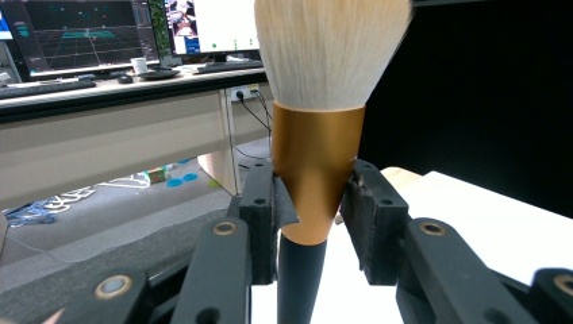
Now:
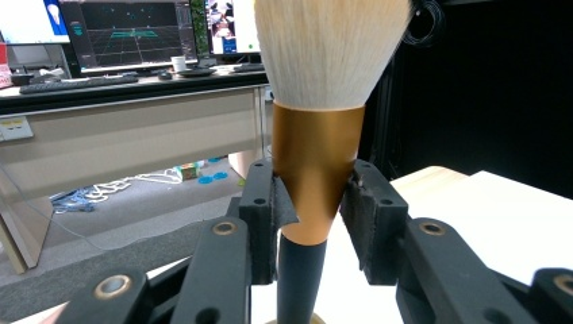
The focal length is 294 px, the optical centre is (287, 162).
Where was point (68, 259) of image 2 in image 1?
[28, 276]
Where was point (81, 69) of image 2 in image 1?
[30, 73]
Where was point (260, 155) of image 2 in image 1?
[229, 156]
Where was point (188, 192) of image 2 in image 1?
[157, 196]
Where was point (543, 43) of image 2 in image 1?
[487, 46]
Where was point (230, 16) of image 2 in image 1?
[191, 15]
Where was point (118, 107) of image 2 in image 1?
[75, 114]
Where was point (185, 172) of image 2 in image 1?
[153, 175]
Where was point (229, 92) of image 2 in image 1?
[193, 94]
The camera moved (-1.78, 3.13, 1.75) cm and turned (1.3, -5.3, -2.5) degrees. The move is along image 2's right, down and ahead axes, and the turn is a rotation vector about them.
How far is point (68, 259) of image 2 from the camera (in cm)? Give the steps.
In image 1: (28, 276)
Lens distortion: small
With the camera's turn undone = (28, 276) rotated by (-1.3, 5.3, 2.5) degrees = (67, 265)
Disparity in y = 265 - 259 = 6 px, too small to triangulate
Depth by eye ~ 132.1 cm
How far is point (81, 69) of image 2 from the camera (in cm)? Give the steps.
In image 1: (30, 73)
Lens distortion: small
With the camera's turn undone = (30, 73) rotated by (-1.3, 5.3, 2.5) degrees = (80, 77)
Disparity in y = 77 - 69 = 8 px, too small to triangulate
Depth by eye ~ 143.7 cm
